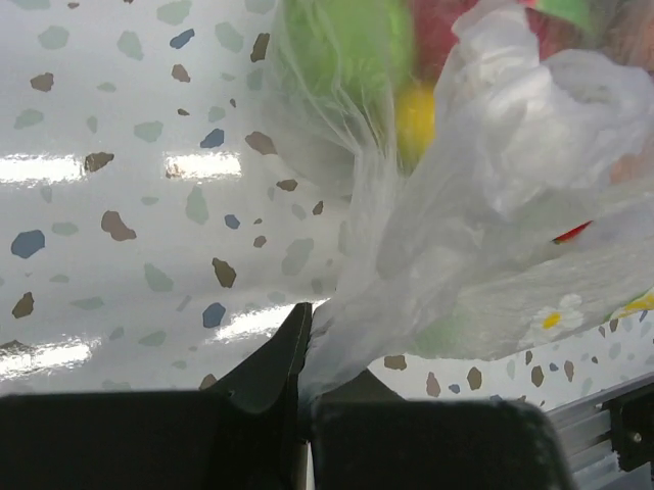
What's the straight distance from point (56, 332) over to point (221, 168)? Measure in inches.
roughly 4.8 in
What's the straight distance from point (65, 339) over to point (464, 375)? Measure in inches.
roughly 10.6 in
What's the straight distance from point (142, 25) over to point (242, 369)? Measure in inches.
roughly 8.5 in
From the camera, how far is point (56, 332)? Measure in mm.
Estimated at 204 mm.
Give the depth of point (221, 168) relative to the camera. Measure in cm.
It's roughly 23.5 cm from the lens.
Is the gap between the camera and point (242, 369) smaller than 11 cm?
Yes
